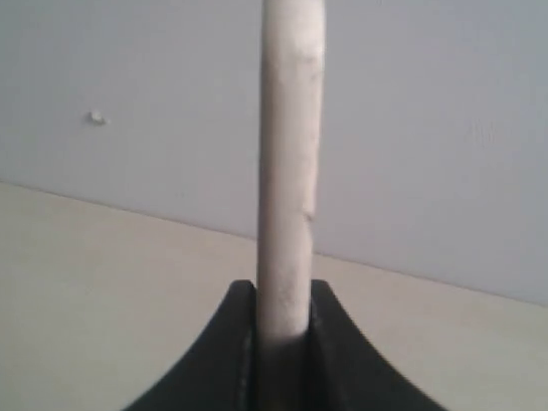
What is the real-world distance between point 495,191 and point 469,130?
64 millimetres

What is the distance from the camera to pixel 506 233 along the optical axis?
17.15 inches

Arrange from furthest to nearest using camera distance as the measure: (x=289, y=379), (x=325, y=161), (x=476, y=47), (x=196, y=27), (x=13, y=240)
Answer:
(x=13, y=240), (x=325, y=161), (x=196, y=27), (x=476, y=47), (x=289, y=379)

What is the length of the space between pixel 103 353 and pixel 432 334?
301mm

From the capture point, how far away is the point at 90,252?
21.52 inches

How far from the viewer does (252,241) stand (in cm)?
55.7

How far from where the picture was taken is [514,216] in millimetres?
421

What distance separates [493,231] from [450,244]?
41 millimetres

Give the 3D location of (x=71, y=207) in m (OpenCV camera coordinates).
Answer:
(-0.242, 0.002, 0.601)

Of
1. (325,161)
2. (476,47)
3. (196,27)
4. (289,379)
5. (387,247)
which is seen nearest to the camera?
(289,379)

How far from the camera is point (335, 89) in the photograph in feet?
1.308

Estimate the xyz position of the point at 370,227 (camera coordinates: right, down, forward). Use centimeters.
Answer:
(9.5, 2.2, 48.8)

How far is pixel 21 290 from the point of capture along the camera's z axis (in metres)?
0.509

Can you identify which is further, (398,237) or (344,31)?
(398,237)

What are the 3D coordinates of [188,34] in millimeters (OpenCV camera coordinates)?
(-73, -146, 418)

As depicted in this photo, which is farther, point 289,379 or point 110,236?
point 110,236

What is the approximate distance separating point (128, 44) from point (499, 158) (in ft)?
1.090

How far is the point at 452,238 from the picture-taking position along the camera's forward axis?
0.461m

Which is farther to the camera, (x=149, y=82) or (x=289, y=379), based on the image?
(x=149, y=82)

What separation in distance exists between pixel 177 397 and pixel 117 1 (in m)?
0.421

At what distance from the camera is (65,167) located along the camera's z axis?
0.582 metres

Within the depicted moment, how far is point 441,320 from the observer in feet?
1.574
